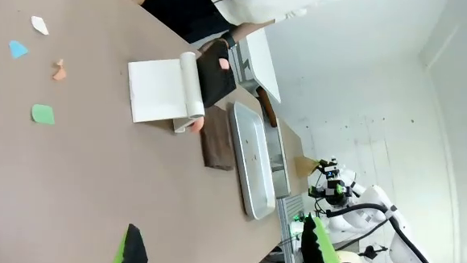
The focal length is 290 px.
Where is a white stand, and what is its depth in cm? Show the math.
Position in the image: (165, 86)
Edges: (130, 101), (199, 89)
Size in pixels = sqrt((199 - 130)^2 + (101 - 89)^2) = 70 px
Physical size: about 11.1 cm
Depth = focal length * physical size / size in pixels = 290 * 11.1 / 70 = 46.0 cm
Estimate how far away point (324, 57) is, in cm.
363.9
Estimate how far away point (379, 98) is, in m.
3.73
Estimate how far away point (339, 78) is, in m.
4.05
